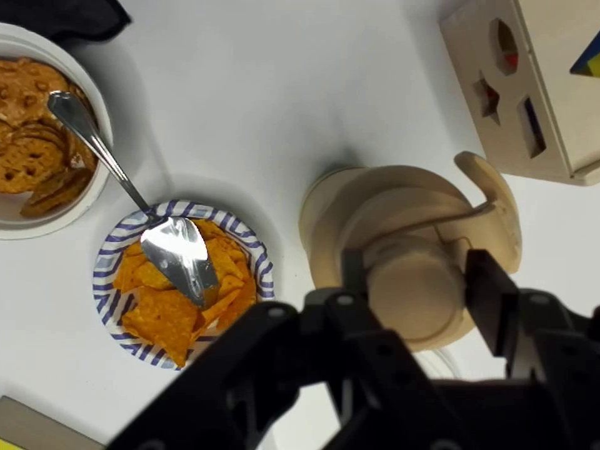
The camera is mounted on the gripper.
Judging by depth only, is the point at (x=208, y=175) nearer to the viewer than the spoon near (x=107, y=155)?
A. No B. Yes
A
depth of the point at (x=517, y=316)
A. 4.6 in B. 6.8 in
A
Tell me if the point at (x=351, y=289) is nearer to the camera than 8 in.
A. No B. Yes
B
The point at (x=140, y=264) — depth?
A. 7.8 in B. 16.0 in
B
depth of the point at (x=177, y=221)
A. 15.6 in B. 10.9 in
A
